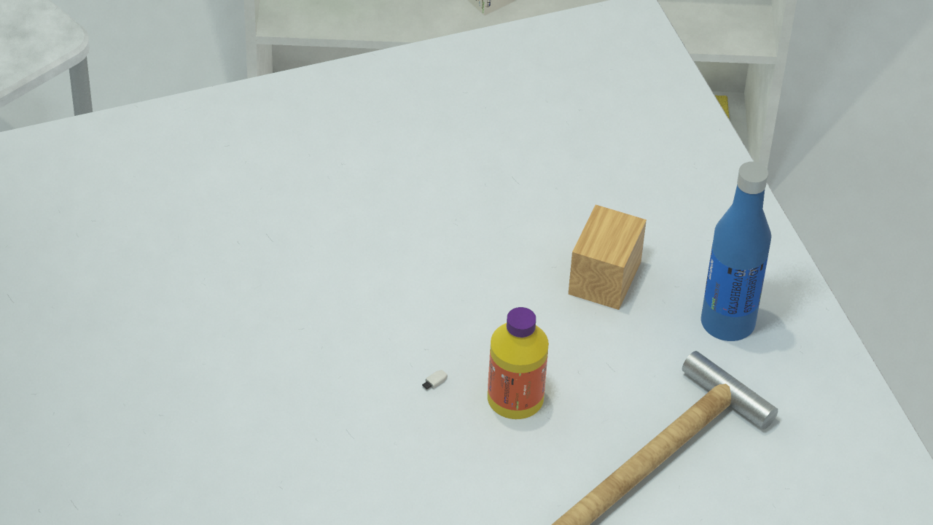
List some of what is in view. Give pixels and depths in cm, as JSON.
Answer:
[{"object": "bottle", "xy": [738, 259], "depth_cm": 258.6}, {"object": "plug", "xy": [435, 379], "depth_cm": 262.2}]

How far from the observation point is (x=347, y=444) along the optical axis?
2.569 meters

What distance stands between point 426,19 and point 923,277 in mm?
900

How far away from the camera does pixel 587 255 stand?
2666mm

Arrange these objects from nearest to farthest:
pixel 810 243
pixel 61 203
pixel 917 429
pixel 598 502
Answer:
pixel 598 502 → pixel 61 203 → pixel 917 429 → pixel 810 243

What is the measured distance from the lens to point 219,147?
2853mm

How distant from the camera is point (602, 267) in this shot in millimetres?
2668

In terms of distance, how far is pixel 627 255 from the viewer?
2.668 m

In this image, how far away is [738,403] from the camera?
8.526 ft

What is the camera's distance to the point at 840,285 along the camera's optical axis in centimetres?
396.8

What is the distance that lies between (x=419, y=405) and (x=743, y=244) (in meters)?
0.378

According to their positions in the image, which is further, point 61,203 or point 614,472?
point 61,203

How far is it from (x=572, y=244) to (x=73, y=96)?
1180 mm

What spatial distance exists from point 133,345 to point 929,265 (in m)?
1.750

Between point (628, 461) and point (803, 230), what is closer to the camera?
point (628, 461)

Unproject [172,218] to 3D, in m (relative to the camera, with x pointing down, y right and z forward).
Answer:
(-0.049, -0.329, 2.776)

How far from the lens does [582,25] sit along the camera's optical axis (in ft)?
9.891

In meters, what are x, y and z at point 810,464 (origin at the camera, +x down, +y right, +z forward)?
(0.210, 0.357, 2.572)
